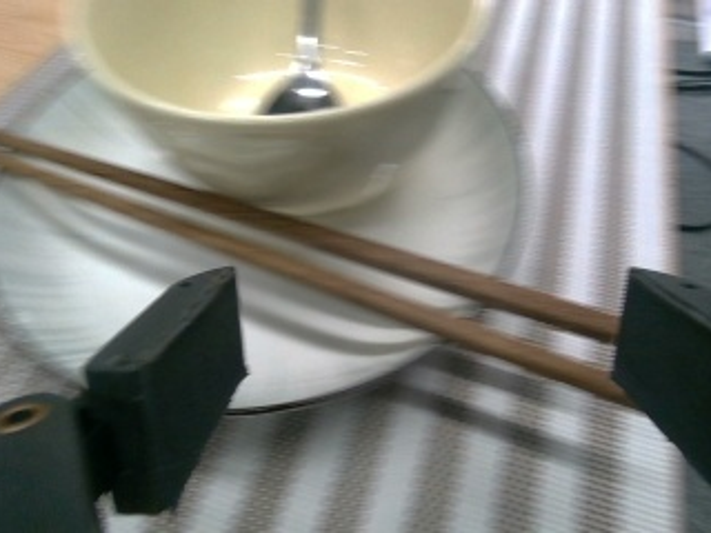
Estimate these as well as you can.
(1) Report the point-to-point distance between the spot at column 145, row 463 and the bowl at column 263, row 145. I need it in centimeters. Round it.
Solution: Straight line: 8 centimeters.
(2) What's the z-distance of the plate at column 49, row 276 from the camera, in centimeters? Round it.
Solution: Looks like 16 centimeters.
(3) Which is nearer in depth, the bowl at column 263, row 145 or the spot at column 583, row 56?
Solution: That's the bowl at column 263, row 145.
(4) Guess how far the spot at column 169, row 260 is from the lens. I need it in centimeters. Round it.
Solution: Close to 18 centimeters.
